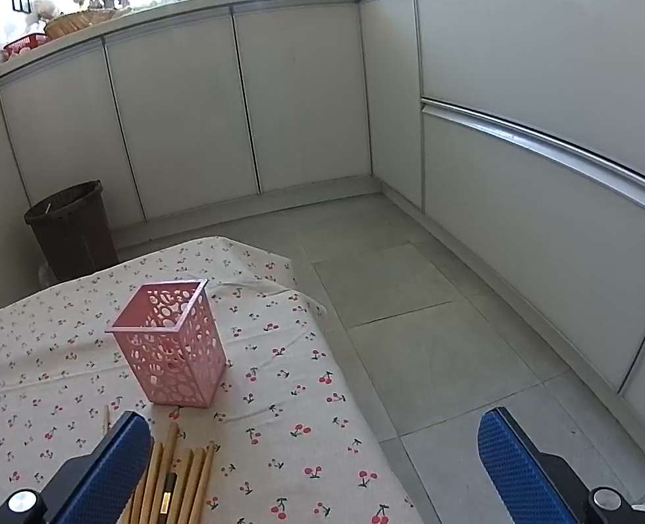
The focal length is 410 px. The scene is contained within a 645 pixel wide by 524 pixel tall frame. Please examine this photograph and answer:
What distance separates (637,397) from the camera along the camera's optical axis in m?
0.45

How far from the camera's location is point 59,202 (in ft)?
3.56

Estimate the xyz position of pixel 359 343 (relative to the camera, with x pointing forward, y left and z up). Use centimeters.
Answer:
(80.7, -7.5, -16.3)

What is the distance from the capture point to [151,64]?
1058 millimetres

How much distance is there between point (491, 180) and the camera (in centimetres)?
76.1

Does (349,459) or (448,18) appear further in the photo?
(448,18)

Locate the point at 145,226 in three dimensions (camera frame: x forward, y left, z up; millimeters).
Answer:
(1301, 606, 131)

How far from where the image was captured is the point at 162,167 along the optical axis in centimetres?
122.5

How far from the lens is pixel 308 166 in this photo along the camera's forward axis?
1.37 m

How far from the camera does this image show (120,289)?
1.835 feet

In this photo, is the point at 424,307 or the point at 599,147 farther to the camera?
the point at 424,307

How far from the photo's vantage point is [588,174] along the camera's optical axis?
0.50 m

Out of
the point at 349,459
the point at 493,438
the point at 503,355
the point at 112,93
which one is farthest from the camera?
the point at 112,93

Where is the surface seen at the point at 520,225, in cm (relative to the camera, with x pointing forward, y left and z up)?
(70.3, -37.3, 7.6)

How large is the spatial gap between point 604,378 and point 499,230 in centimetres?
36.8

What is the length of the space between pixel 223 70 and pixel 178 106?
17.9 centimetres

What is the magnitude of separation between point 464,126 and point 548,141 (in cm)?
26.0

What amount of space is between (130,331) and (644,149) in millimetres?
616

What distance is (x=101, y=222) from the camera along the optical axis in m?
1.04

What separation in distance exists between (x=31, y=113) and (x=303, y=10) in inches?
36.26

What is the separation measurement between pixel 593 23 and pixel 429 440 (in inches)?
26.71

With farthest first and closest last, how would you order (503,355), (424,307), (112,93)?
(112,93) → (424,307) → (503,355)

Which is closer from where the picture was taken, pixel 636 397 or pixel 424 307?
pixel 636 397
